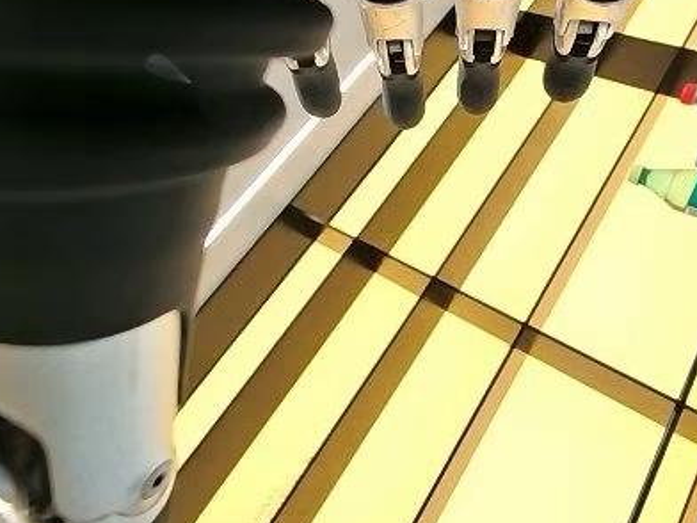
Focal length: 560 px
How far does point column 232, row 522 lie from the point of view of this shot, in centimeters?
79.5 cm

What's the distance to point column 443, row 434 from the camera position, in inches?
29.8 in

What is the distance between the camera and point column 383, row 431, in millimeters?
786 mm

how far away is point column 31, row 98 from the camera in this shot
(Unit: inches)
2.1 in

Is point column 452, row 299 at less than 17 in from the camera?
no

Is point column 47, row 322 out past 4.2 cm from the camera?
yes

